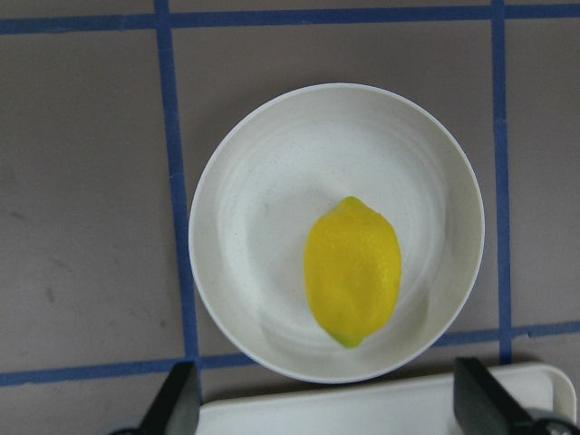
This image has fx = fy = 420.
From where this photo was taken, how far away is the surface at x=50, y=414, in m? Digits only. 0.301
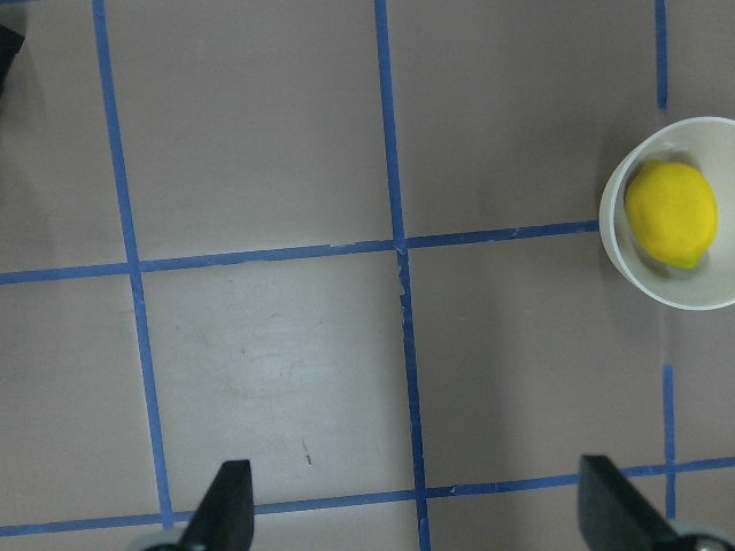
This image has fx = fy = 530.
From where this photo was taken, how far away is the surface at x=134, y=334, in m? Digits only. 0.484
